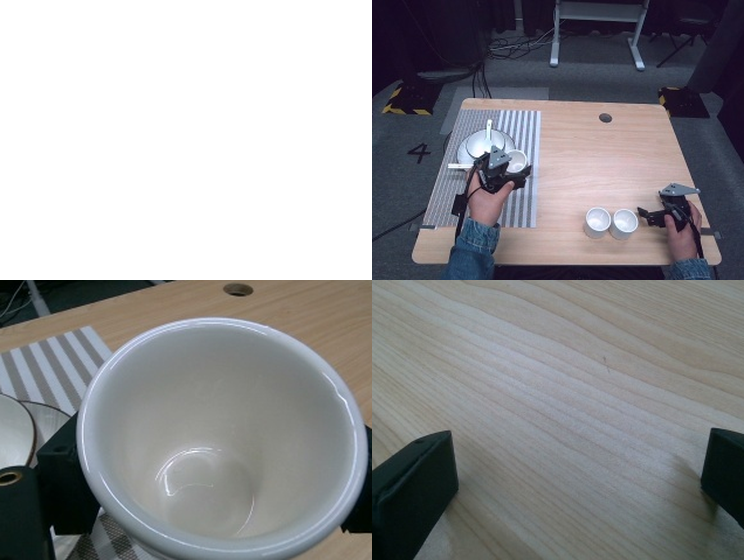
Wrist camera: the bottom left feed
[request] how wide is the cup near [220, 448], more than 10 centimeters?
[reply] no
